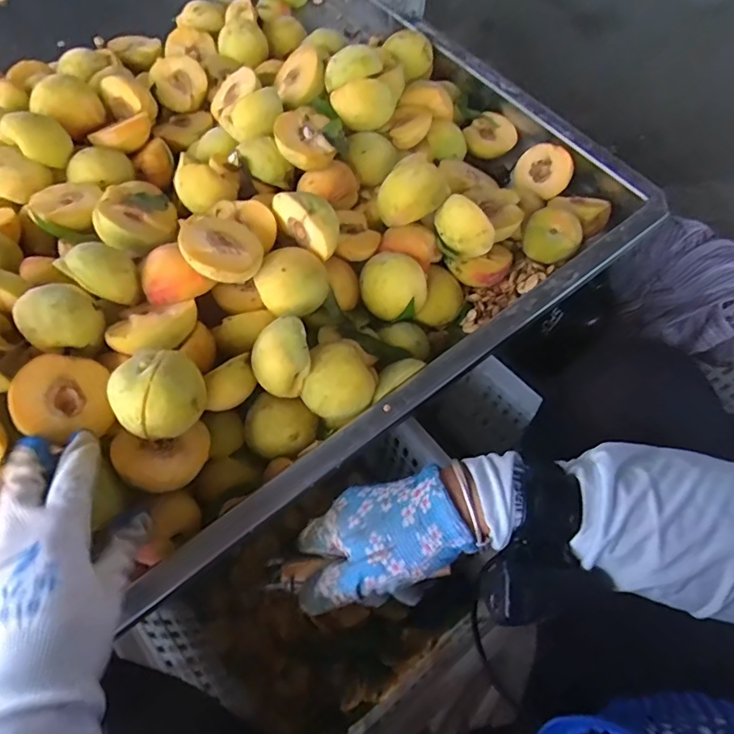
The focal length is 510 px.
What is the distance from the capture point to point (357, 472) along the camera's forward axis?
802 mm

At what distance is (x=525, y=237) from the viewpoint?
506 mm

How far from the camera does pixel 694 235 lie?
2.277 feet

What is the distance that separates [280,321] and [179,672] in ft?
1.314

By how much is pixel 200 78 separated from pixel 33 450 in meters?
0.450

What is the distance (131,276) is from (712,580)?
444 millimetres

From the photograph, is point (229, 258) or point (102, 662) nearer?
point (102, 662)

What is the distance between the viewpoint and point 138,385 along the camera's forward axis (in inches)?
13.19

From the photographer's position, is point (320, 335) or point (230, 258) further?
point (320, 335)

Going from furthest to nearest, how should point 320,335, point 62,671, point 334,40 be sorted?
point 334,40 → point 320,335 → point 62,671

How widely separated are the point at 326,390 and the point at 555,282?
0.230 meters

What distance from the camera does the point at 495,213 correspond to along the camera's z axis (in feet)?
1.641

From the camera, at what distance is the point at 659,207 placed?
50.1 centimetres

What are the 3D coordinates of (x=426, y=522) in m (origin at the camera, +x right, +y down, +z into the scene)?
(0.036, 0.093, 0.308)

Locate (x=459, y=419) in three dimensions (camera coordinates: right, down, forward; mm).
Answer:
(147, 83, 817)

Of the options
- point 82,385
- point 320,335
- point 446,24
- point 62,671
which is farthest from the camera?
point 446,24

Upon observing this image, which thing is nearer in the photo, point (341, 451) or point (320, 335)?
point (341, 451)

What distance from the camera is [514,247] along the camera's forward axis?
1.702 ft

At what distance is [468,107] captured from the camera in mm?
597

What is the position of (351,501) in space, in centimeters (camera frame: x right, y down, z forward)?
(-1.0, 8.9, 34.0)

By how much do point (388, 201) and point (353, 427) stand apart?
8.37 inches

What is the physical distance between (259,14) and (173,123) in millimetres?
252

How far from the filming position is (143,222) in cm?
43.8
